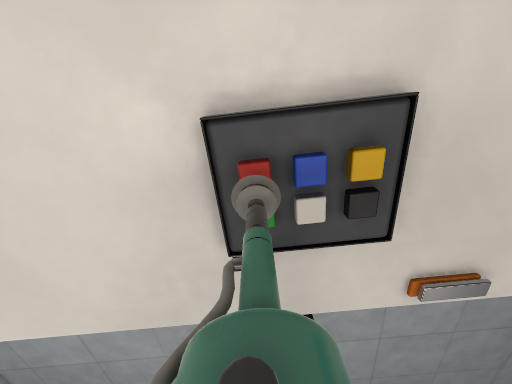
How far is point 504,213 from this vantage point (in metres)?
0.301

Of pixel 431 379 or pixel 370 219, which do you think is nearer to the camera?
pixel 370 219

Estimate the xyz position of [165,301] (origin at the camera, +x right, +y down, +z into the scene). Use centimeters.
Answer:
(-15.5, 18.8, 36.2)

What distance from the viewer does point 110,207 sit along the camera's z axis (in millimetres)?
286

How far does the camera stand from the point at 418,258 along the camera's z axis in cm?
33.2

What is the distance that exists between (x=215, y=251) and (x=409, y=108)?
303mm

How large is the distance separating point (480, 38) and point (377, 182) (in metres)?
0.171

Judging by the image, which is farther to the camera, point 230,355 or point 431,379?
point 431,379

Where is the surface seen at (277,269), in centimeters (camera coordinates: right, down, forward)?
(3.4, 12.4, 33.6)

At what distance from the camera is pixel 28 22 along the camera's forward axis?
203 millimetres

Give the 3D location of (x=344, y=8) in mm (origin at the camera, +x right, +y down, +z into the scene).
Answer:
(85, -177, 203)

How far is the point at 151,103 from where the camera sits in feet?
0.769

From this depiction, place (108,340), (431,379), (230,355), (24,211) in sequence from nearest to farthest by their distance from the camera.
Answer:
(230,355) < (24,211) < (108,340) < (431,379)

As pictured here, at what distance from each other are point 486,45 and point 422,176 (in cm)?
14.4

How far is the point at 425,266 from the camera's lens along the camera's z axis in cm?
33.9

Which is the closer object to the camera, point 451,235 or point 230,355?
point 230,355

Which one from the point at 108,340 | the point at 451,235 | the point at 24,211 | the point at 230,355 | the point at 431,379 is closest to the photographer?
the point at 230,355

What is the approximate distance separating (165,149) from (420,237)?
380mm

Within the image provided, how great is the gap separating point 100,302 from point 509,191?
64.3cm

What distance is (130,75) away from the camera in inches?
8.78

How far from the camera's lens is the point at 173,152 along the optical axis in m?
0.257

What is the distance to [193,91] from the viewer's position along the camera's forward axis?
0.230 meters

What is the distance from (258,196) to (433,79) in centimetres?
23.6
